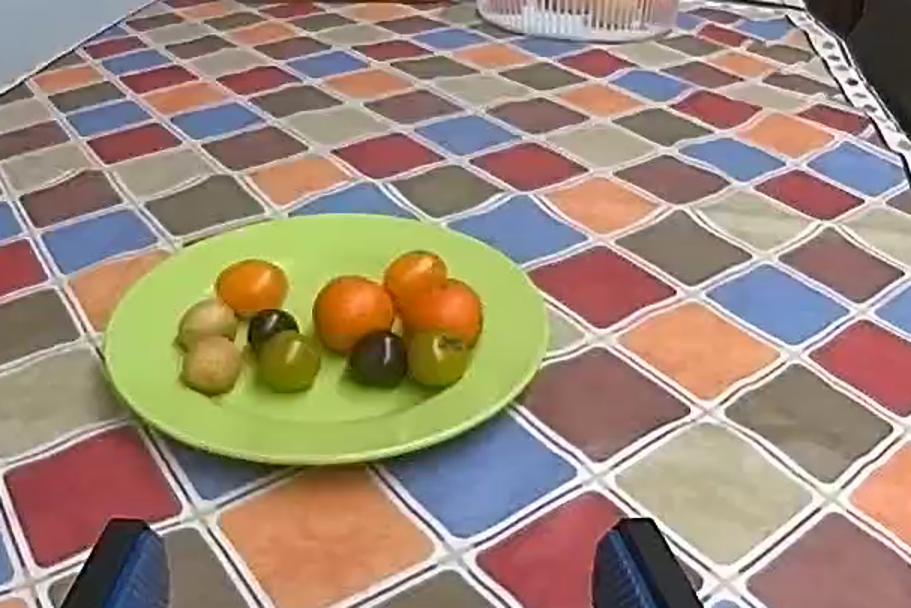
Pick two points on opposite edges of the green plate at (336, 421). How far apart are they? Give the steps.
True size ≈ 21.7 cm
Edges: (105, 340), (548, 340)
Apparent size = 548 − 105 = 443 px
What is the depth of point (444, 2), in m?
1.103
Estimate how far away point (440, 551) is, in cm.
34.7
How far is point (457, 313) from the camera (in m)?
0.438
